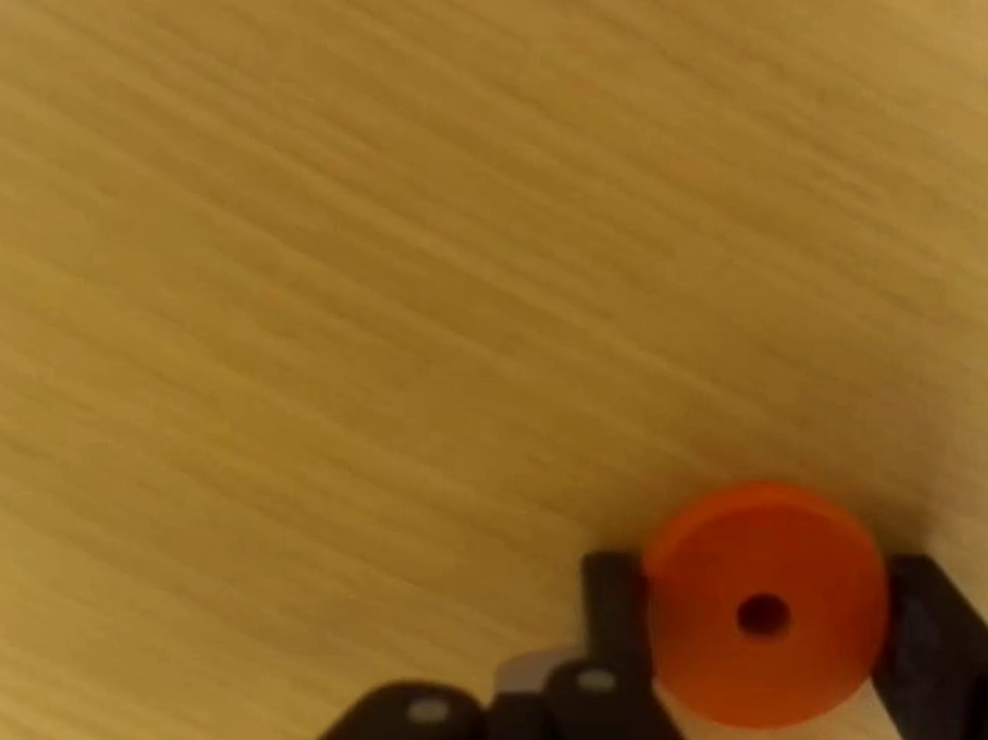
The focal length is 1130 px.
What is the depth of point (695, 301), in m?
0.155
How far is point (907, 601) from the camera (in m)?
0.155
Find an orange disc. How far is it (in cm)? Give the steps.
Pixel: (761, 561)
Endpoints: (760, 482), (775, 727)
Apparent size = √((775 − 760)² + (727 − 482)²) = 245 px
Actual size ≈ 3.6 cm
Distance from the camera = focal length × actual size / apparent size = 1130 × 3.6 / 245 = 16.6 cm
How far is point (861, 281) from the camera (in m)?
0.154
